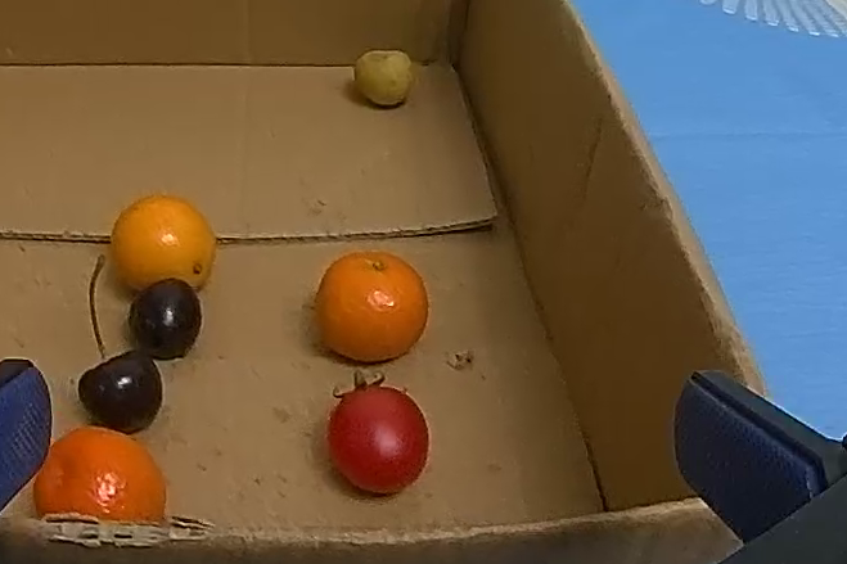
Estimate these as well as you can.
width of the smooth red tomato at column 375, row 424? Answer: My estimate is 3.0 centimeters.
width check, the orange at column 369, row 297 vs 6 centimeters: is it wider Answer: no
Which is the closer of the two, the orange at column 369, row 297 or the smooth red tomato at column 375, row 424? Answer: The smooth red tomato, by the look of it.
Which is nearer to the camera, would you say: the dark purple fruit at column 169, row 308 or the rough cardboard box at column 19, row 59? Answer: That would be the dark purple fruit.
